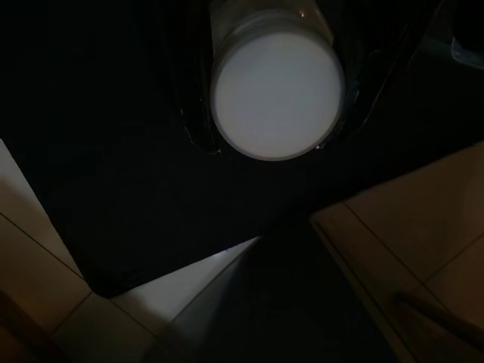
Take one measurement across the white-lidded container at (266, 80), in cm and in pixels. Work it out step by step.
Real span ≈ 3.2 cm
Endpoints: (211, 80), (344, 80)
Span in pixels = 344 - 211 = 133 px
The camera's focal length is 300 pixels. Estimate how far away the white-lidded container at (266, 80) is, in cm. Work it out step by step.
Distance = focal length · real span / span in pixels = 300 · 3.2 / 133 = 7.2 cm
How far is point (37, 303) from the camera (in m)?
0.772
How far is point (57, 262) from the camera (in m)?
0.733
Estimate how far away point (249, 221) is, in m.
0.703
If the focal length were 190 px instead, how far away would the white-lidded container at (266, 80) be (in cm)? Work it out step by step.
Distance = focal length · real span / span in pixels = 190 · 3.2 / 133 = 4.6 cm
